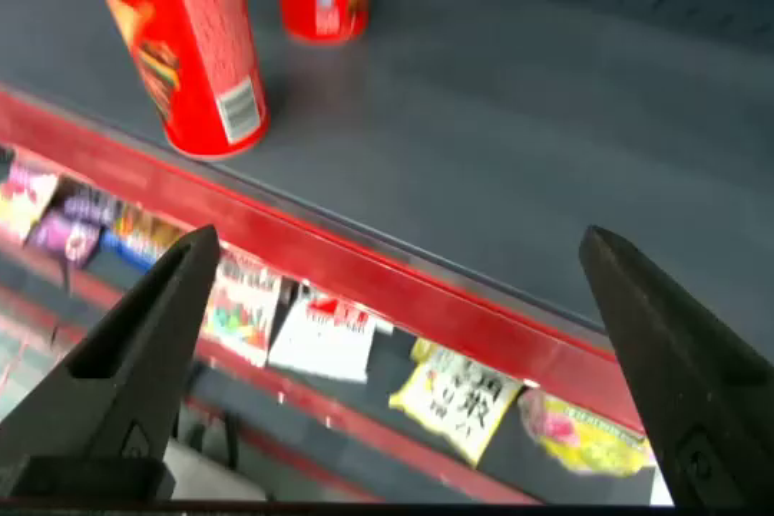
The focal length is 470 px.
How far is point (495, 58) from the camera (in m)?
0.35
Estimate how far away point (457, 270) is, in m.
0.26
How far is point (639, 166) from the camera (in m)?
0.30
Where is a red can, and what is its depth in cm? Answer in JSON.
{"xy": [188, 42], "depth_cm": 22.5}
